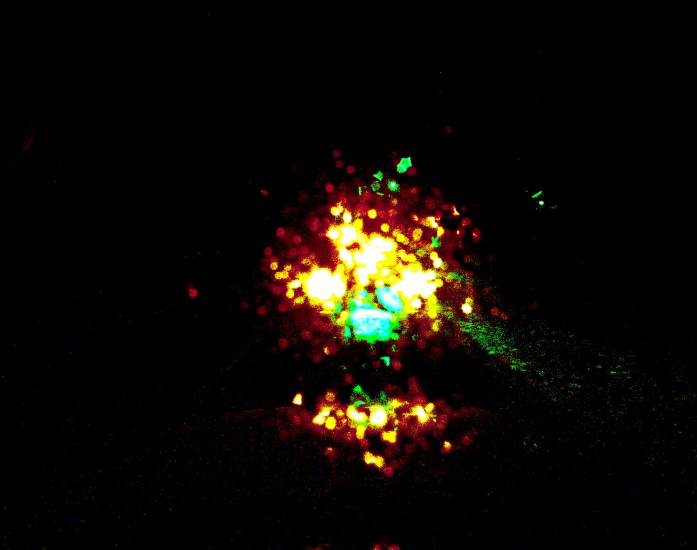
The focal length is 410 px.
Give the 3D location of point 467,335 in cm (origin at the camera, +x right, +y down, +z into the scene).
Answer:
(193, 97, 660)

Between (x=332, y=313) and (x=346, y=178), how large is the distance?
1841 inches

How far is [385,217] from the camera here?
4977 centimetres

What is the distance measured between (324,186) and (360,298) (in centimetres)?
4713

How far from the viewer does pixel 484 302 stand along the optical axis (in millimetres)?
9814

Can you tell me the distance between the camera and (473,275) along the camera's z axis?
13.2m

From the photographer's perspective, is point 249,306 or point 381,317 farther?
point 249,306

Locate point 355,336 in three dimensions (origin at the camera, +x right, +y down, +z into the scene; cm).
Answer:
(10, 86, 580)

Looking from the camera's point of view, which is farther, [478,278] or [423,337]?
[478,278]

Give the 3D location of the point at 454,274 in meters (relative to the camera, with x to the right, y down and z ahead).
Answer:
(4.28, -0.02, 16.28)

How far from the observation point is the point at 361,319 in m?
5.81

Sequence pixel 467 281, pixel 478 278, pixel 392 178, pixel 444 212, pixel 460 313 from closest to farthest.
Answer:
pixel 460 313, pixel 478 278, pixel 467 281, pixel 444 212, pixel 392 178

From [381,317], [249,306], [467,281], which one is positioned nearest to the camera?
[381,317]

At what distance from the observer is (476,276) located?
12.8 metres

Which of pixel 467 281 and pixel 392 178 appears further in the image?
pixel 392 178

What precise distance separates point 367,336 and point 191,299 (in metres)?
8.79

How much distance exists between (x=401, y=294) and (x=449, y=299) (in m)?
5.04

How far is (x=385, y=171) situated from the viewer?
51060 mm

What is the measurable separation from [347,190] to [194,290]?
124ft

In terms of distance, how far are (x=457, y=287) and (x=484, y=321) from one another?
624 cm

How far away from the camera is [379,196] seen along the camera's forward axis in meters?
50.0

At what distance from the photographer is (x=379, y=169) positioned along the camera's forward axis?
51.9 m

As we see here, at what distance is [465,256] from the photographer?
16.3m
